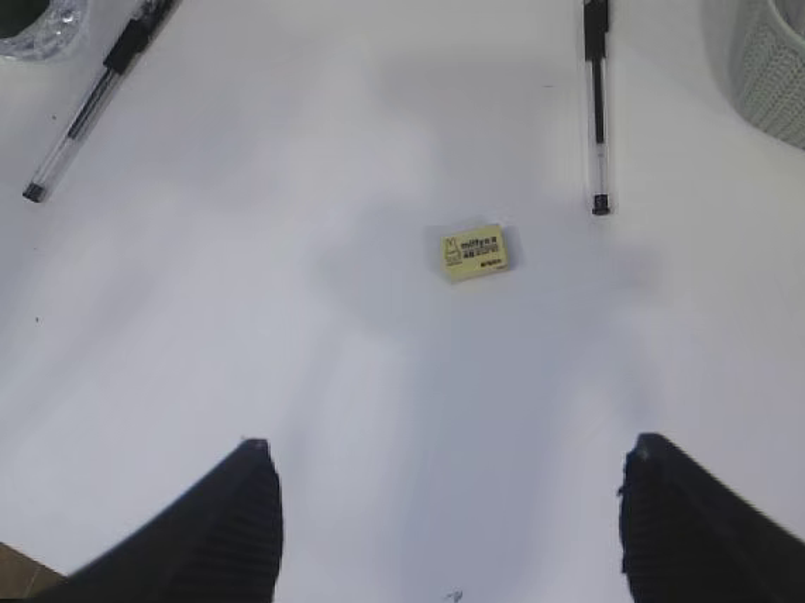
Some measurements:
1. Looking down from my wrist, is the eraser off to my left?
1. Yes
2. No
2.
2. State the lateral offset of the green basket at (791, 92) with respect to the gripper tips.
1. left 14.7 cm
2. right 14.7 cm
2.
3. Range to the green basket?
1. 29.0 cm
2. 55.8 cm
1.
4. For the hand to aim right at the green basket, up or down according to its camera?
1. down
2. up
2.
